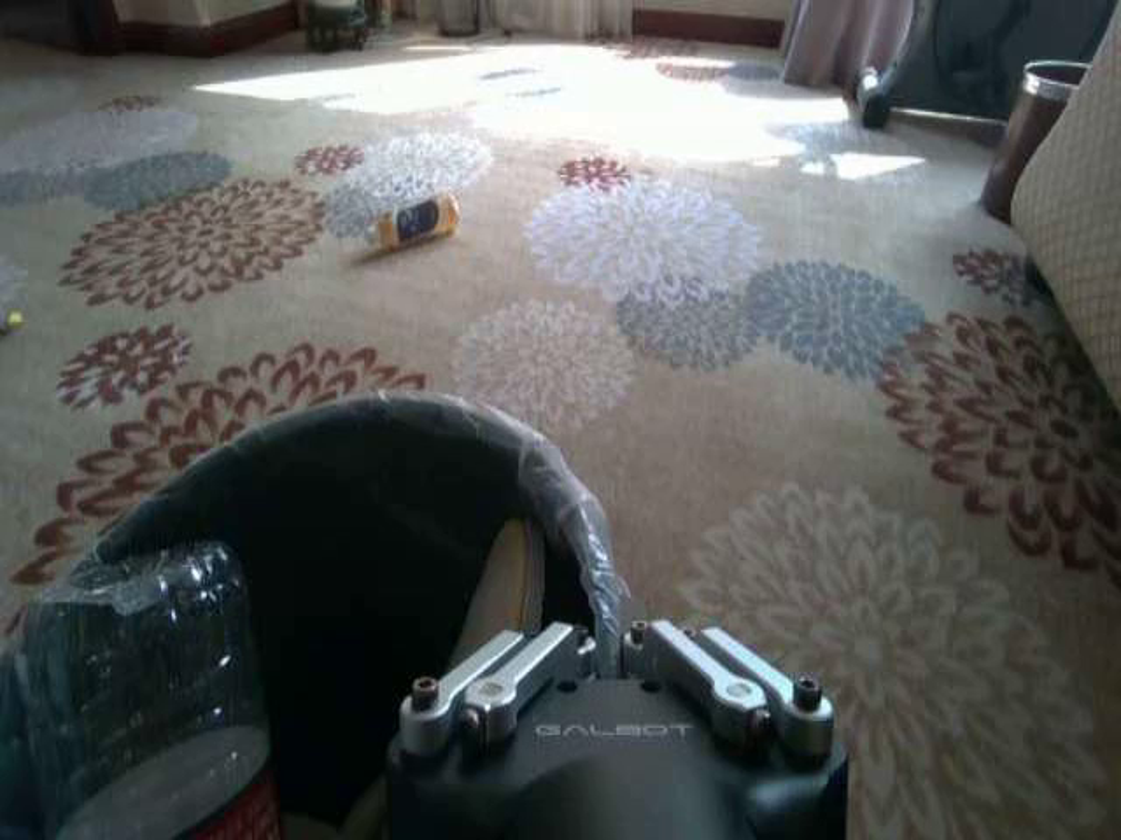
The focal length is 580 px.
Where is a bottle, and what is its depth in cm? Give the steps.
Location: (430, 219)
Opposite edges: (372, 235), (458, 210)
Size in the image = sqrt((458 - 372)^2 + (235 - 210)^2) = 90 px
Real size ≈ 20.4 cm
Distance from the camera = focal length * real size / size in the image = 580 * 20.4 / 90 = 131.5 cm
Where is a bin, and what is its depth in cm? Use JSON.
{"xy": [1048, 86], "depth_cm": 133.4}
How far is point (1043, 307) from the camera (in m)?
1.178
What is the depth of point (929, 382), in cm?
101.7
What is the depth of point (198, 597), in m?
0.197
